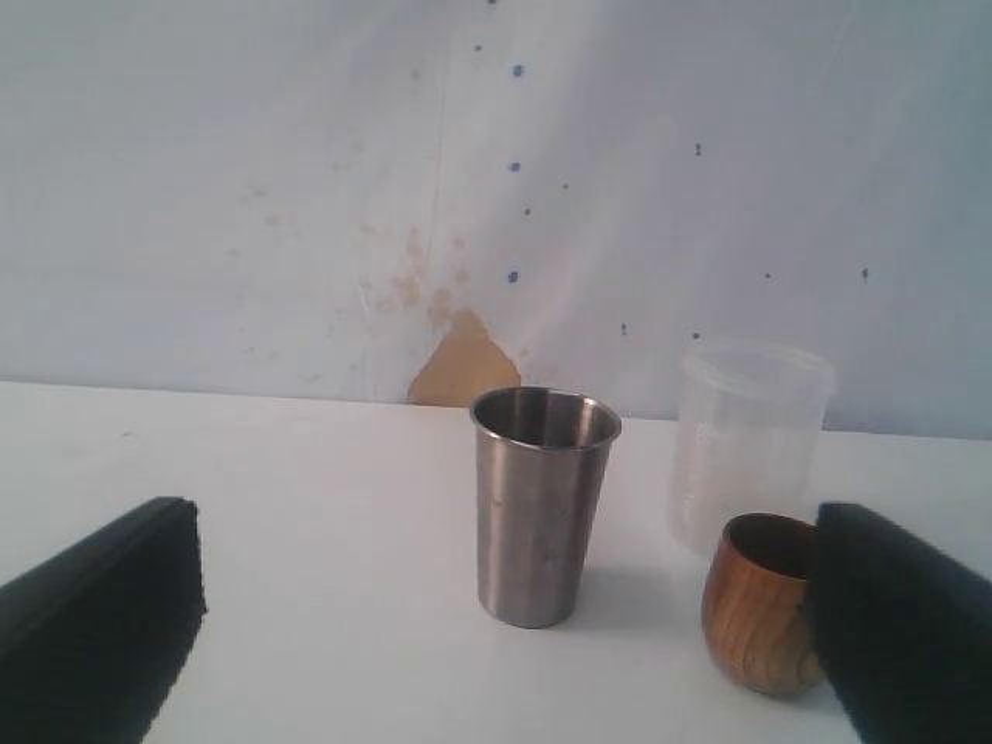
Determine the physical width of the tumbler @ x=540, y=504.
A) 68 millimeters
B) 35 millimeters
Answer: A)
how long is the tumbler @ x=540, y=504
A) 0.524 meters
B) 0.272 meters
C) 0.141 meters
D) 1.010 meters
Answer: C)
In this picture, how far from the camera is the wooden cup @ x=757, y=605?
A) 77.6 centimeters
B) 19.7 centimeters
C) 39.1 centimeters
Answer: C)
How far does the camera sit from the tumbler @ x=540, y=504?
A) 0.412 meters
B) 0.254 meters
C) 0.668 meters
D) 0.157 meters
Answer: A)
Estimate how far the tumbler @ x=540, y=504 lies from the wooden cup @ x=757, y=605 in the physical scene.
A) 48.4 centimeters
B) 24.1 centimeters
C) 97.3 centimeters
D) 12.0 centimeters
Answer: D)
